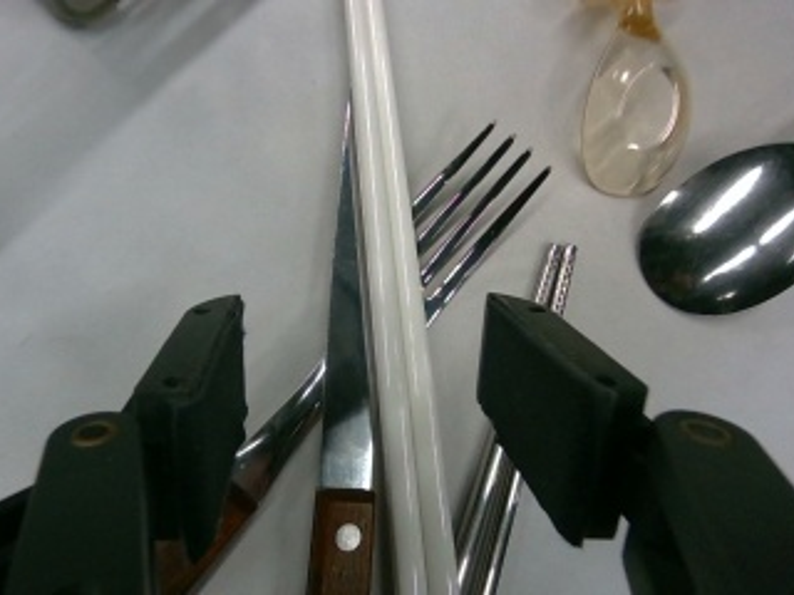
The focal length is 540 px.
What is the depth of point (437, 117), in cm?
14.6
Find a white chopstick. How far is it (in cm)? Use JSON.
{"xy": [423, 551], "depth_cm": 13.0}
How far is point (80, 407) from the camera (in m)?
0.133
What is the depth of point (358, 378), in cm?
13.1
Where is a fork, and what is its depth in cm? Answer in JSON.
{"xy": [271, 447], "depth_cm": 13.0}
